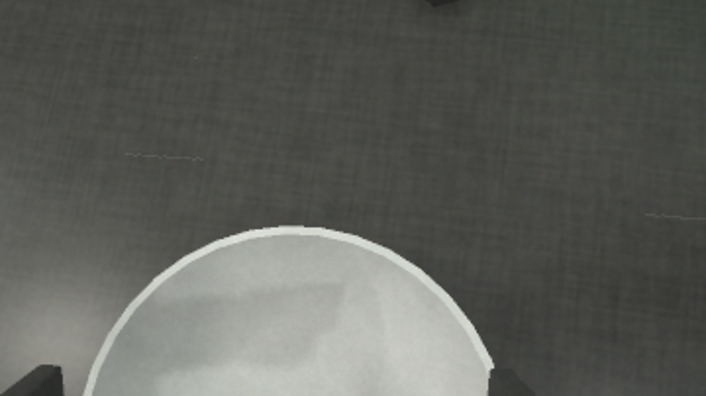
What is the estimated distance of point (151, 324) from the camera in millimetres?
216

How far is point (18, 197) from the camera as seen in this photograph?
0.907 ft

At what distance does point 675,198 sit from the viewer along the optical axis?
257 mm

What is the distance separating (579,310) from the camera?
24.6 centimetres

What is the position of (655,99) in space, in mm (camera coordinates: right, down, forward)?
(136, -44, 271)

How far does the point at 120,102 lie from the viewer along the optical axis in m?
0.287

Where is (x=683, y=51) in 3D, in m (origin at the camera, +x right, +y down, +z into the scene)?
(0.150, -0.066, 0.276)

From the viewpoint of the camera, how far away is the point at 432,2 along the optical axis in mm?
288

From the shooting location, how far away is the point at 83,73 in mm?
293

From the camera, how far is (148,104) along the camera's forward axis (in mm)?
286

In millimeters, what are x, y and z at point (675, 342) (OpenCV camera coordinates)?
(133, 61, 241)

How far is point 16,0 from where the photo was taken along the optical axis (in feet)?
1.008
